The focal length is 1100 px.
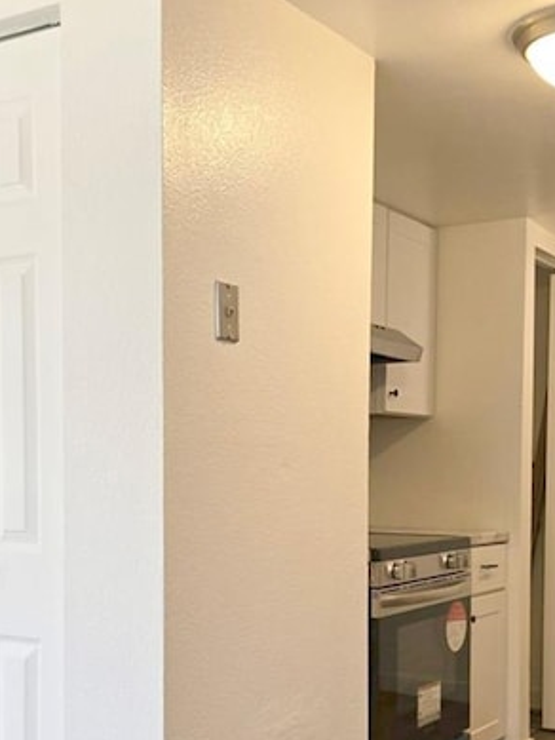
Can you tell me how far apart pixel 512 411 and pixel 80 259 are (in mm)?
2718

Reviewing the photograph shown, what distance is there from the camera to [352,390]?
2.71 m

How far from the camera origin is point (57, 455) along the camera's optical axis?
224cm

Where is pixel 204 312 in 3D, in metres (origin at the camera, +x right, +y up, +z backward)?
(-0.14, 0.11, -2.18)

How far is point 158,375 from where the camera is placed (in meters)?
2.05

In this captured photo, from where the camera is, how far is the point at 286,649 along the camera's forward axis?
94.2 inches

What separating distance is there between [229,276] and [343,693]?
41.7 inches

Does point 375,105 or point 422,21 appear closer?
point 422,21

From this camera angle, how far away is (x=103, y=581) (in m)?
2.08

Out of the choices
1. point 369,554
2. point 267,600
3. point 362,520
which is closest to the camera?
point 267,600

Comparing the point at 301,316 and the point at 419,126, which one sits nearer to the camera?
the point at 301,316

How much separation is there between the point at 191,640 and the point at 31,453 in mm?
528

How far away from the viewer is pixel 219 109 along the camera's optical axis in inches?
89.1

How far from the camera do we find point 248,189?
2.35m

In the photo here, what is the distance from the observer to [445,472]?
4645 mm

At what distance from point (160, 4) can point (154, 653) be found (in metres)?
1.19

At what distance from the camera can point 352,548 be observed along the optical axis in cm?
270

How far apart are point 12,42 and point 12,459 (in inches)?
34.0

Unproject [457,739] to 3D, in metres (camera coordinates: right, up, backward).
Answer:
(0.65, -1.32, -3.87)

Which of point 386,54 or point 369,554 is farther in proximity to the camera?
point 369,554

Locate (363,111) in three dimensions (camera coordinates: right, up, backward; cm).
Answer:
(21, 62, -281)

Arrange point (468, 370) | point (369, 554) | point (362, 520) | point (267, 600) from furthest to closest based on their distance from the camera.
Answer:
1. point (468, 370)
2. point (369, 554)
3. point (362, 520)
4. point (267, 600)

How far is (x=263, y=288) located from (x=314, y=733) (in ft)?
3.34
